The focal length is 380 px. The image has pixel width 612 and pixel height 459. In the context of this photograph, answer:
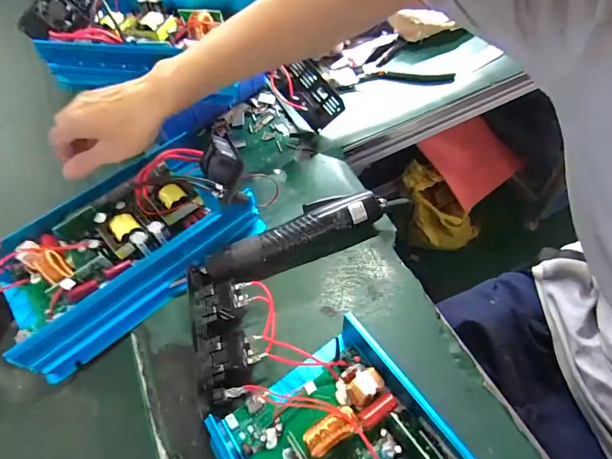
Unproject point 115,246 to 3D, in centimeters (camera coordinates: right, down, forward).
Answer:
(-19.6, 1.8, 39.1)

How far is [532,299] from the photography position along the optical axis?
488 mm

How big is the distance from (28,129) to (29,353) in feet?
2.25

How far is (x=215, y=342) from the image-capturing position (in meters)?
0.35

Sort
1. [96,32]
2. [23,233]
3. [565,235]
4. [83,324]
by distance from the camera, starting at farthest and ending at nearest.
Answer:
[565,235] → [96,32] → [23,233] → [83,324]

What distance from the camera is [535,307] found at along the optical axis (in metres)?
0.48

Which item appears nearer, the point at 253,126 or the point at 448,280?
the point at 253,126

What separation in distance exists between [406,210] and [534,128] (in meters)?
0.47

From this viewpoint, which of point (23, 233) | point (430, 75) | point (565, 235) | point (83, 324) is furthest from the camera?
point (565, 235)

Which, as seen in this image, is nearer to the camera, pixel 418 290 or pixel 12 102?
pixel 418 290

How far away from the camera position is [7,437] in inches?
13.80

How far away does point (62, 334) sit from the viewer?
1.163 feet

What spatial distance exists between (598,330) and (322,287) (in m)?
0.30

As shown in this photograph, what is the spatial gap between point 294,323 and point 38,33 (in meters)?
0.48

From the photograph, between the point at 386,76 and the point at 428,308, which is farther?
the point at 386,76

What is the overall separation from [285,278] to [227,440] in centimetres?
16.3

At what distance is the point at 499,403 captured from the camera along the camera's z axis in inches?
12.94

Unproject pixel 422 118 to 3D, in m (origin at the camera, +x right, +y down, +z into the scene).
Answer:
(0.163, -0.157, 0.536)

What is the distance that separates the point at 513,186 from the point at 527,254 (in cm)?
21.6

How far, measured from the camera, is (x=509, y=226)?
118.7cm

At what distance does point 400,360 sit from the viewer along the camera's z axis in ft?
1.17

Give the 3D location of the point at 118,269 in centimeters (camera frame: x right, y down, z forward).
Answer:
(-19.4, 4.1, 39.4)

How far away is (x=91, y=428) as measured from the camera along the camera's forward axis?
373 millimetres
